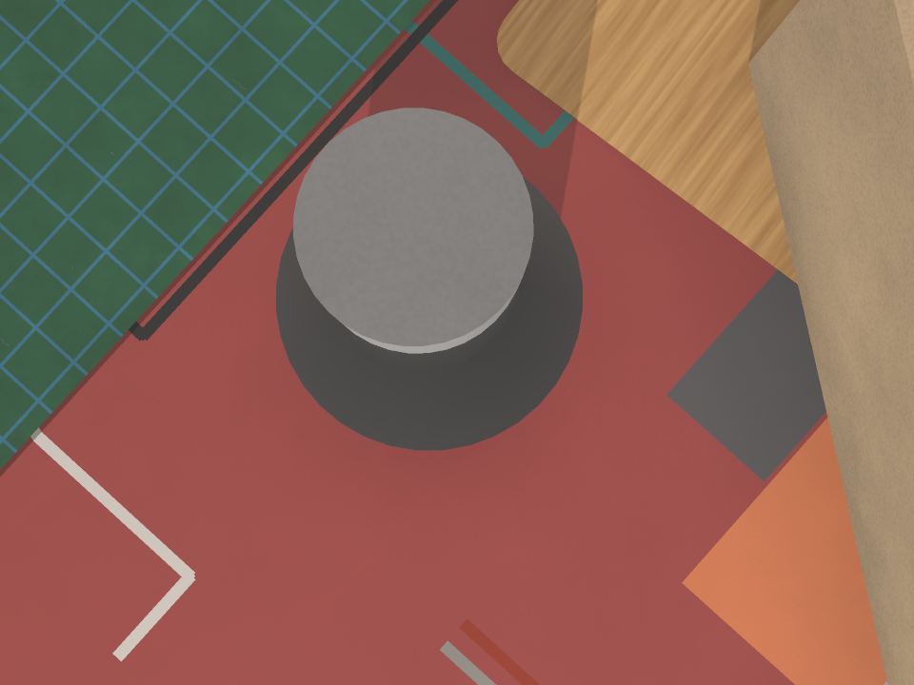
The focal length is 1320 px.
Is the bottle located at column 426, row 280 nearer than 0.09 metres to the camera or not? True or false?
False
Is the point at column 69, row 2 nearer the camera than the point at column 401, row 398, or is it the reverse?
The point at column 401, row 398
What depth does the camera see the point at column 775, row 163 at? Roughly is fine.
0.39 metres
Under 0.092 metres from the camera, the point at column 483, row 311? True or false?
False
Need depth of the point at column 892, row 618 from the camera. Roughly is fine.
0.37 metres
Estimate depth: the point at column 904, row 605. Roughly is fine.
0.36 metres
